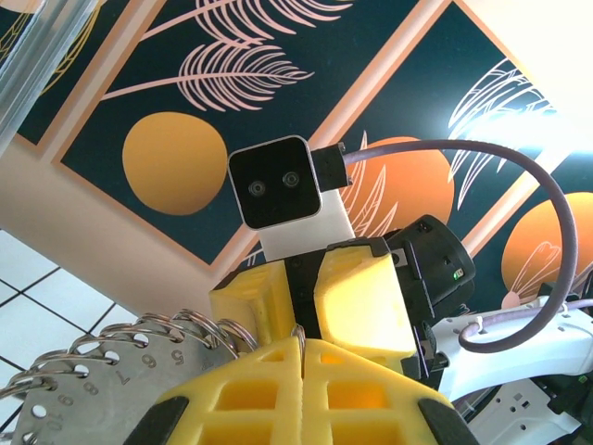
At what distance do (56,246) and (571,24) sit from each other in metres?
0.950

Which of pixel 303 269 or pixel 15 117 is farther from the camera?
pixel 15 117

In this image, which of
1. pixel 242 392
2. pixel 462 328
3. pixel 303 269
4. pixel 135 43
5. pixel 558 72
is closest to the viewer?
pixel 242 392

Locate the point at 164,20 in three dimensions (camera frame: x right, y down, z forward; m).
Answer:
(-0.206, -0.321, 0.573)

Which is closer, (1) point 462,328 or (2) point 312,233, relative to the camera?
(2) point 312,233

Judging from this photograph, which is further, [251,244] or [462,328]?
[251,244]

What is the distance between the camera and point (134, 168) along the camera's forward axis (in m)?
0.629

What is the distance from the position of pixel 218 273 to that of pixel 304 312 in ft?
1.736

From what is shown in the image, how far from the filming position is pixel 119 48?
0.579 meters

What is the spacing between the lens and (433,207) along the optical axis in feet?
2.240

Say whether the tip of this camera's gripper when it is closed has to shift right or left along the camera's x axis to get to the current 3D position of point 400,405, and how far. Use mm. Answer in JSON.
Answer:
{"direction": "right", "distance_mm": 17}

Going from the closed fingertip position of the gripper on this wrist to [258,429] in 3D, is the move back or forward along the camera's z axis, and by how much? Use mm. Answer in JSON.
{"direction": "back", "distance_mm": 35}

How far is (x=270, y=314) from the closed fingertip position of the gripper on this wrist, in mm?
22

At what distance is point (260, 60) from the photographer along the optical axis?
598 mm

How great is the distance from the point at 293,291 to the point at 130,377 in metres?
0.089

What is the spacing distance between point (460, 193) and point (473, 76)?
8.03 inches

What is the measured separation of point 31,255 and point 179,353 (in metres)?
0.567

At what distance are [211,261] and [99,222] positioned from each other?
206 mm

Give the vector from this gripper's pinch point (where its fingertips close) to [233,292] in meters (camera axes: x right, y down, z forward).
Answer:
(-0.022, -0.011, 0.030)

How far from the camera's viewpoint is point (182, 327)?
0.112 meters

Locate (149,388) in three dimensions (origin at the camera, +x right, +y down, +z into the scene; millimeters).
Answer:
(-45, 51, 113)

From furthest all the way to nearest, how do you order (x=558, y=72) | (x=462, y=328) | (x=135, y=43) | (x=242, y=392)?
(x=558, y=72), (x=135, y=43), (x=462, y=328), (x=242, y=392)

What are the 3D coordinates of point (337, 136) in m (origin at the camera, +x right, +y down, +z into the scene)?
(0.075, -0.153, 0.638)

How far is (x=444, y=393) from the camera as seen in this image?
0.909 ft

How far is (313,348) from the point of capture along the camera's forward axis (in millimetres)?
84

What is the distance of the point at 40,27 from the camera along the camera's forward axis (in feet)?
1.760

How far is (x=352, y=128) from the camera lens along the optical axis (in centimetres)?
63.6
